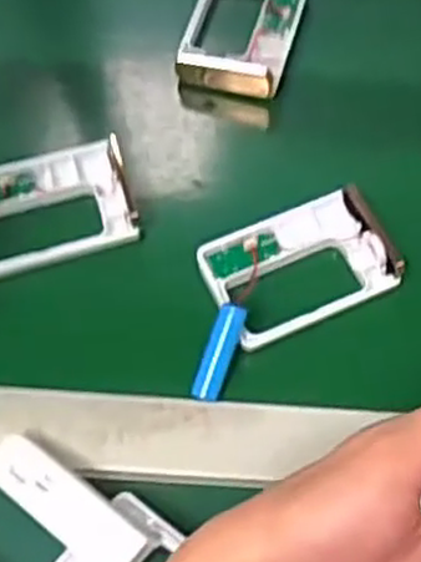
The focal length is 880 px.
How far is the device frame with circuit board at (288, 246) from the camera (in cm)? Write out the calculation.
Edge pixels: (216, 305), (384, 230)
Physical span ≈ 10.1 cm
Span in pixels = √((384 - 216)² + (305 - 230)²) = 184 px
Distance from the camera = focal length × physical span / span in pixels = 880 × 10.1 / 184 = 48.3 cm
